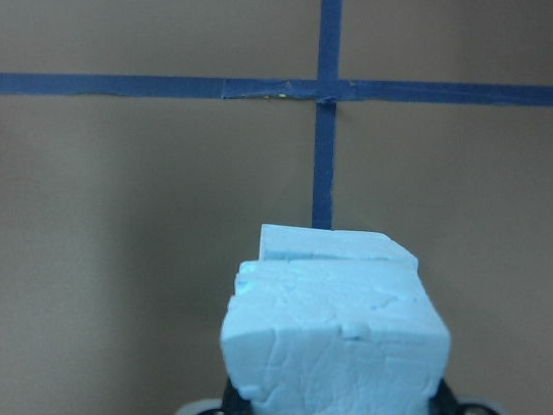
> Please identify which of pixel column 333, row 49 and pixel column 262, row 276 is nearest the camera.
Pixel column 262, row 276
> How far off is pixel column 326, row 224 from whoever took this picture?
Around 0.235 m
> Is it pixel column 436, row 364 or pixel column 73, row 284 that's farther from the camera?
Pixel column 73, row 284
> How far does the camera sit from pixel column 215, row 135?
Around 0.230 m
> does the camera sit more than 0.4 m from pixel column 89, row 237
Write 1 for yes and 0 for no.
0
